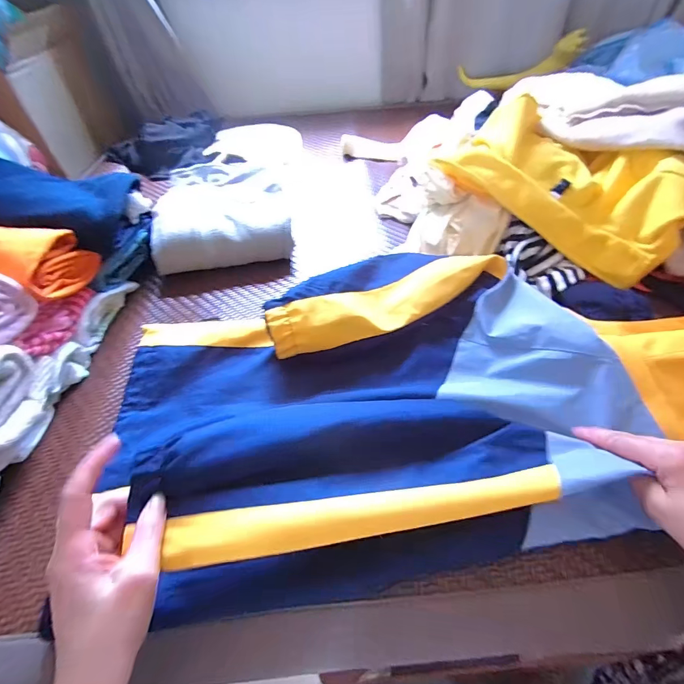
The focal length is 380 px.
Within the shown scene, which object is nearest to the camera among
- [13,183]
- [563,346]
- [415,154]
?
[563,346]

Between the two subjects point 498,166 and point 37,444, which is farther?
point 498,166

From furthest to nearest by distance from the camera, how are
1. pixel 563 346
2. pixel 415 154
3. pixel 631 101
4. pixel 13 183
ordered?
pixel 415 154 → pixel 631 101 → pixel 13 183 → pixel 563 346

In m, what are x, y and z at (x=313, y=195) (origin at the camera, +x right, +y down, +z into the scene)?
(-0.054, -0.274, 0.710)

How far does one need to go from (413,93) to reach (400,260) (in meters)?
0.916

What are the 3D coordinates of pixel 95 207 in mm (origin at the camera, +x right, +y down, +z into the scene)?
(-332, -181, 510)

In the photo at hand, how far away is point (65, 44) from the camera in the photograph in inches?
34.68

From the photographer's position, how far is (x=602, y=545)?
0.328 meters

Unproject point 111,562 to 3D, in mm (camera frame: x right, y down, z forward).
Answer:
(-154, 147, 253)

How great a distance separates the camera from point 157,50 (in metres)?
1.018

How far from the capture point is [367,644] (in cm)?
30.4

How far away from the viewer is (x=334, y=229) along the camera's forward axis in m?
0.690

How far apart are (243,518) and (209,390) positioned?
0.212 m

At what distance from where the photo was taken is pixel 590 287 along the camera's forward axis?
508 millimetres

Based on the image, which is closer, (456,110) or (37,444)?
(37,444)

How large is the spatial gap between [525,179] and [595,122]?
182mm

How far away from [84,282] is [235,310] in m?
0.199

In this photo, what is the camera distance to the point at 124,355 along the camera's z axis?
1.667 ft

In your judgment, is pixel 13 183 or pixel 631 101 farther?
pixel 631 101

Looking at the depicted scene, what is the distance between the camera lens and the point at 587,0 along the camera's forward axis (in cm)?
105.6

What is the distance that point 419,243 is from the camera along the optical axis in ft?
1.964

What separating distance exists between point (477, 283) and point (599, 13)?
117.3 centimetres

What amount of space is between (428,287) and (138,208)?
0.457 meters
